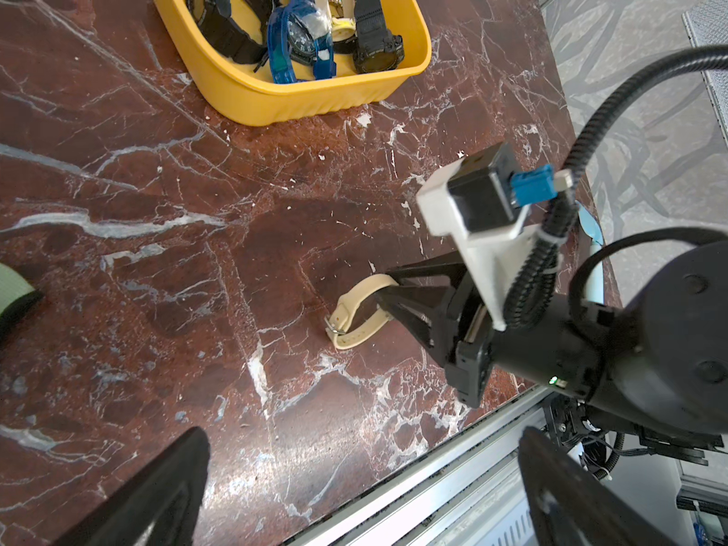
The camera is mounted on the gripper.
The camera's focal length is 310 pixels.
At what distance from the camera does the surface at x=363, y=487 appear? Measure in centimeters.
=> About 26.3 cm
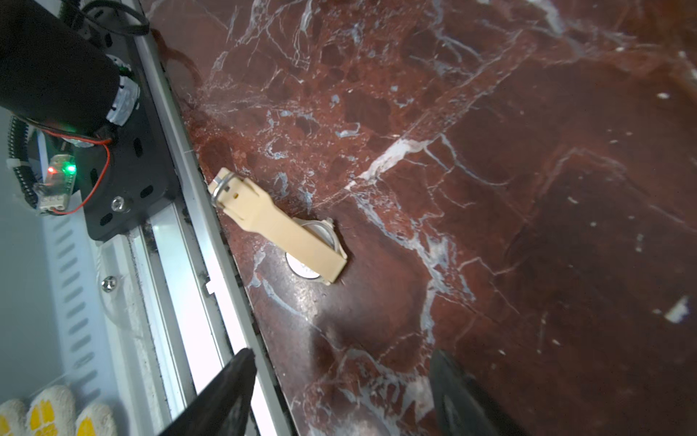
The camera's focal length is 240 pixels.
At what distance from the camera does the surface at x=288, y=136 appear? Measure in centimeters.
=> About 16.4 cm
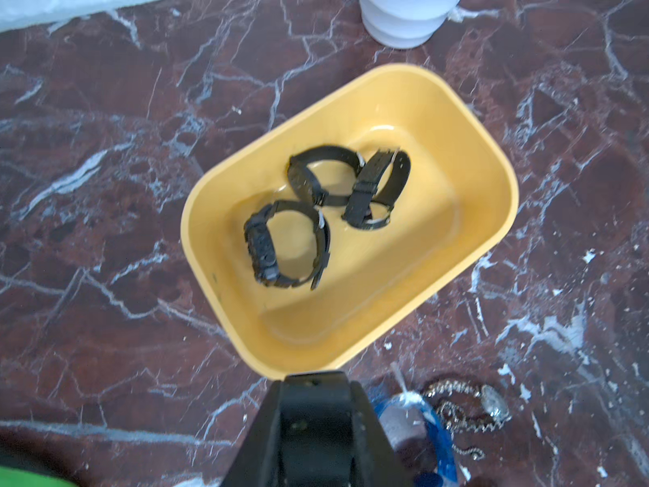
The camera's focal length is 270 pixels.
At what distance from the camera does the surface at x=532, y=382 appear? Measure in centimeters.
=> About 24.9 cm
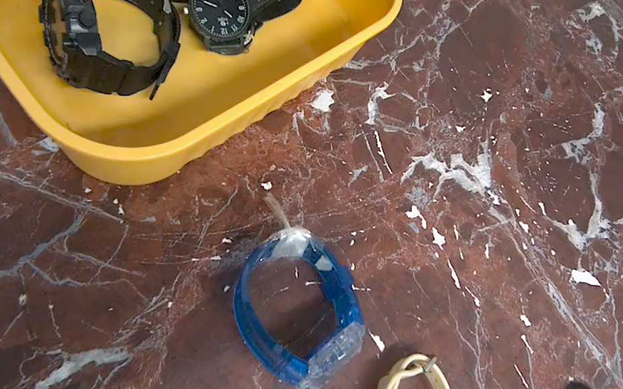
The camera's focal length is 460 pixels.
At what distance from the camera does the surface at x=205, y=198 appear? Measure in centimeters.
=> About 28.0 cm
